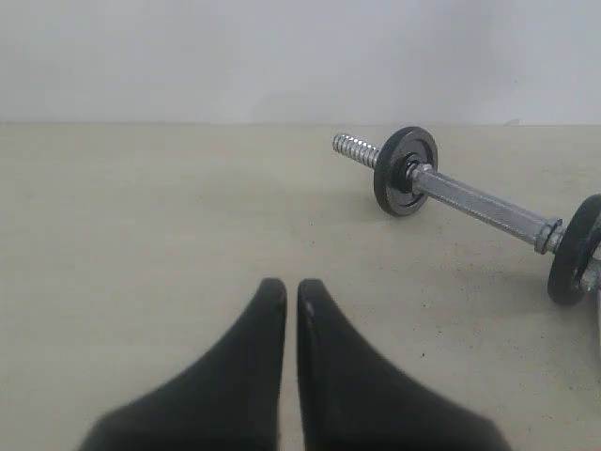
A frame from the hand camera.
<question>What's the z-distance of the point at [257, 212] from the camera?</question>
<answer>0.490 m</answer>
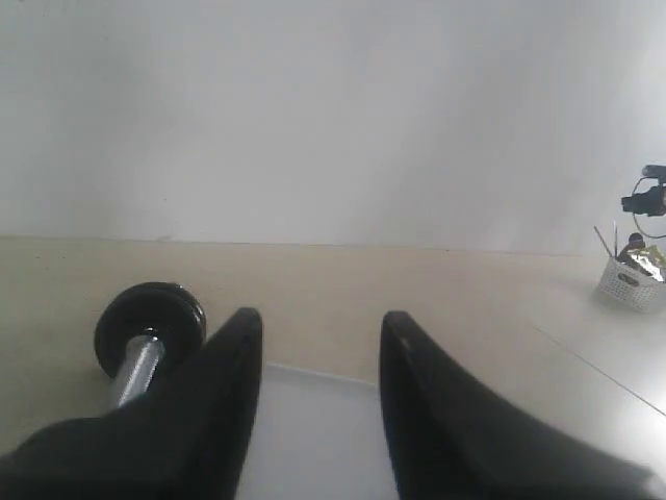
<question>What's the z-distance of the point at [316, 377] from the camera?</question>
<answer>0.558 m</answer>
